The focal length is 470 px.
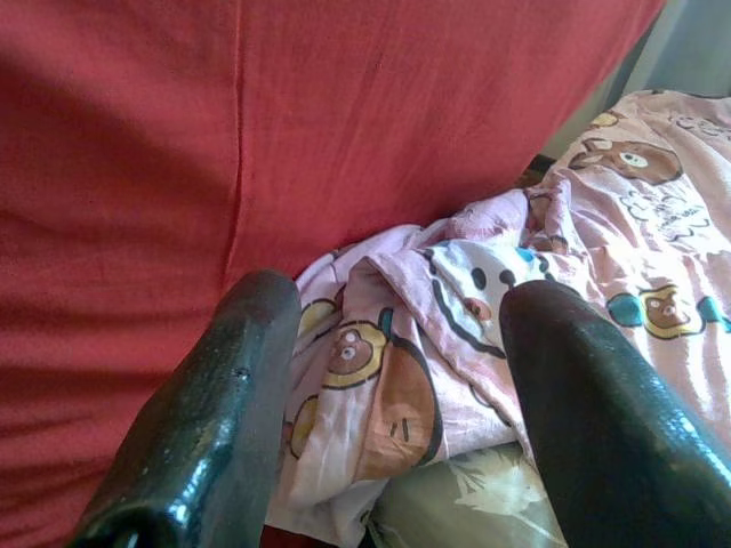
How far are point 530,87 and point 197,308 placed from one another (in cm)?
40.9

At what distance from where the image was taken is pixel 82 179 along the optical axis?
20.3 centimetres

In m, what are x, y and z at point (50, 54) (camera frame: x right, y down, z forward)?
(-0.112, -0.079, 0.164)

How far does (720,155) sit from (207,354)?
1139mm

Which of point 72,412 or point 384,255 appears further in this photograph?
point 384,255

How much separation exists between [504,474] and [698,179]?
0.740 meters

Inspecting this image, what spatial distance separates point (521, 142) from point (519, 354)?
0.589 meters

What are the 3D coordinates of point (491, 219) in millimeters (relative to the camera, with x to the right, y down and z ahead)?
(164, -71, 592)

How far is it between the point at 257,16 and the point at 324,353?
12.06 inches

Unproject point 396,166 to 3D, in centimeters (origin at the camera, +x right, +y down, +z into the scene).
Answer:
(3.1, -10.5, 44.5)

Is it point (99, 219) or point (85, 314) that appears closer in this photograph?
point (99, 219)

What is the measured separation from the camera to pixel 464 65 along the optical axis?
0.371 metres

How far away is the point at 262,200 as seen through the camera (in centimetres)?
30.8

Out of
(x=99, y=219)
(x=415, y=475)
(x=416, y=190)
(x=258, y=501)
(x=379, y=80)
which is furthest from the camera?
(x=416, y=190)

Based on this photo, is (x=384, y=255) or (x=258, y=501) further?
(x=384, y=255)

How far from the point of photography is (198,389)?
0.061 metres

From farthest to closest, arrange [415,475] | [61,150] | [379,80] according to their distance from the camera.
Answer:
[415,475]
[379,80]
[61,150]

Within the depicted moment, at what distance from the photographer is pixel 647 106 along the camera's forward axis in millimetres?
1105

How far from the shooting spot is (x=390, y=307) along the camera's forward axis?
17.95 inches

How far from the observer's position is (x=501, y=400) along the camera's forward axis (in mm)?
411

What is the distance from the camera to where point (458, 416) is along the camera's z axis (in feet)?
1.300

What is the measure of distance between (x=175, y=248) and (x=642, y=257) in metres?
0.539

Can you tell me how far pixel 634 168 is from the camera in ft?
2.819
